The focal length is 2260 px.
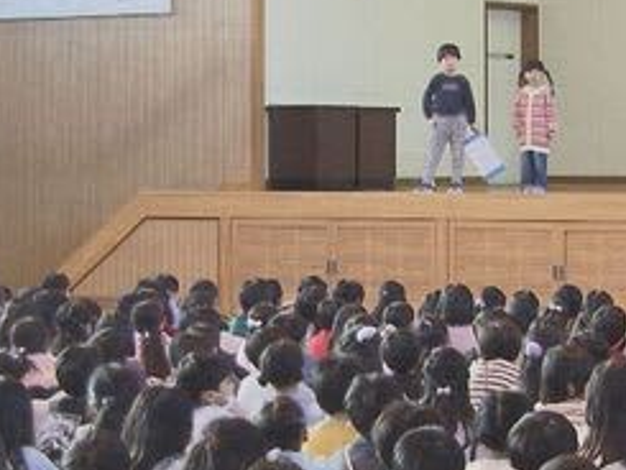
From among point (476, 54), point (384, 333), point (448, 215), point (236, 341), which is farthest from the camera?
point (476, 54)

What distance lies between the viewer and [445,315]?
391 inches

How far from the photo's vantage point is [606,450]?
19.4 ft

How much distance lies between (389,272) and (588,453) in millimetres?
10031

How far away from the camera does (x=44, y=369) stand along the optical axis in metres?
8.36

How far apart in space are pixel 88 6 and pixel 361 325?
9.54 meters

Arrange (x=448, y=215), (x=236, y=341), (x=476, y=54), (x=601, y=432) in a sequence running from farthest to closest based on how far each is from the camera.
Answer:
(x=476, y=54) > (x=448, y=215) > (x=236, y=341) > (x=601, y=432)

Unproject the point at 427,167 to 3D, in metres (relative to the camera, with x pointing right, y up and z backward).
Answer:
(0.85, 0.50, -16.70)

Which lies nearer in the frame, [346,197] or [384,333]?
[384,333]

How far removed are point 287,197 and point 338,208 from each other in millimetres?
404

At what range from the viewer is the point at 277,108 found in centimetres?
1687

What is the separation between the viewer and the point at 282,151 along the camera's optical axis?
16.9 meters

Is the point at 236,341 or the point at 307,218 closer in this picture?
the point at 236,341

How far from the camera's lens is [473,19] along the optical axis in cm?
1893

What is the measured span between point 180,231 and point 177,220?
8 centimetres

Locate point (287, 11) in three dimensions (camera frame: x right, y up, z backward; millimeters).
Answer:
(-194, 1709, -17343)

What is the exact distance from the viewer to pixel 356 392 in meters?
6.36

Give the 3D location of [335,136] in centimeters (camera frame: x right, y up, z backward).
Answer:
(17, 73, -1674)

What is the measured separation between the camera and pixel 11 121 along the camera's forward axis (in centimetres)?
1821

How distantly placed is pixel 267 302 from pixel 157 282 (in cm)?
154

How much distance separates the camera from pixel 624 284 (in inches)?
603

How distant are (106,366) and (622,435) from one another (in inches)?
69.0

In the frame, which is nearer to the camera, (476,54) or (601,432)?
(601,432)
